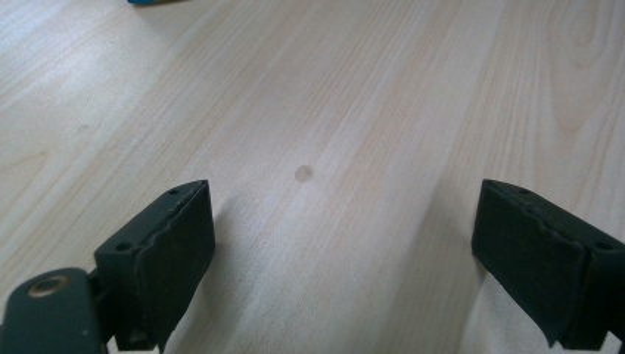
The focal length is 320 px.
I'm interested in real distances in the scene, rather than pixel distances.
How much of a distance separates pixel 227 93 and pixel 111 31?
67 millimetres

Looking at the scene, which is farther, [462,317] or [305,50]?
[305,50]

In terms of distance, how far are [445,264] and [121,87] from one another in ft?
0.45

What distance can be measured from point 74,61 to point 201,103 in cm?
6.2

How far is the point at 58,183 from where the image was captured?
0.362ft

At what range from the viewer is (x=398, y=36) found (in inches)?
5.70

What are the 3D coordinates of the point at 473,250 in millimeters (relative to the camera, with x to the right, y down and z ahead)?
(51, 23, 101)

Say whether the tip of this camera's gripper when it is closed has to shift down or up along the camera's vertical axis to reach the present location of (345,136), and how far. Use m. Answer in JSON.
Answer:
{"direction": "up", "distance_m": 0.023}

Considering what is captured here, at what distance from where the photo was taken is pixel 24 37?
0.465ft

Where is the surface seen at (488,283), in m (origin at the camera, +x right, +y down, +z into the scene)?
(0.054, 0.033, 0.098)

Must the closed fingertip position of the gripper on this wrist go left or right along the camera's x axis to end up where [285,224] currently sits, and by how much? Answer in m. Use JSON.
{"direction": "left", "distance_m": 0.019}

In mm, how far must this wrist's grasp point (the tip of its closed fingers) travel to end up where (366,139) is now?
25

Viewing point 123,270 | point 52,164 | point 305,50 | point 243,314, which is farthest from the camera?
point 305,50

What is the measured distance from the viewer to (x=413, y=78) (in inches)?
5.26

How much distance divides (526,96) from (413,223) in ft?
0.26

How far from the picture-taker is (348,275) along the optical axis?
0.10 metres

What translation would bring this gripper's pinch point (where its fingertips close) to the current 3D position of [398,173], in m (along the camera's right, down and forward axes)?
(0.021, -0.009, 0.000)

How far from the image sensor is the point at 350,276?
3.86 inches

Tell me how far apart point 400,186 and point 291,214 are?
39 millimetres

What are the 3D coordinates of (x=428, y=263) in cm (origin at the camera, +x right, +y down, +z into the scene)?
(3.6, 2.7, 10.0)

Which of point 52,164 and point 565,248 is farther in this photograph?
point 52,164

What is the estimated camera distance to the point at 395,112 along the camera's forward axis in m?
0.12

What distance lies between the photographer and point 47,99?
12.6 cm

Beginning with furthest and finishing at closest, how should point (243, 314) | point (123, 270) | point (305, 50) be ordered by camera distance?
1. point (305, 50)
2. point (243, 314)
3. point (123, 270)

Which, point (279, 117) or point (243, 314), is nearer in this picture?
point (243, 314)

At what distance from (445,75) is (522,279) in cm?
9.1

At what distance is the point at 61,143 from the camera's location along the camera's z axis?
117 mm
